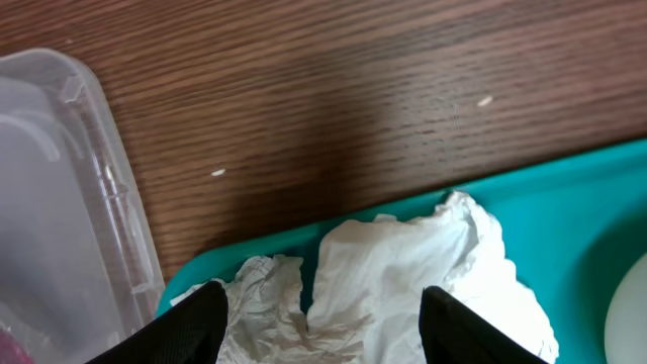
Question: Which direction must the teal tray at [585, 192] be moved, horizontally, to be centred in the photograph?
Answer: left

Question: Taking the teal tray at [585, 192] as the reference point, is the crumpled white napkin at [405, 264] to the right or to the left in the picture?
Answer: left

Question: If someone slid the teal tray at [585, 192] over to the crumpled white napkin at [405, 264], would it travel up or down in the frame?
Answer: down

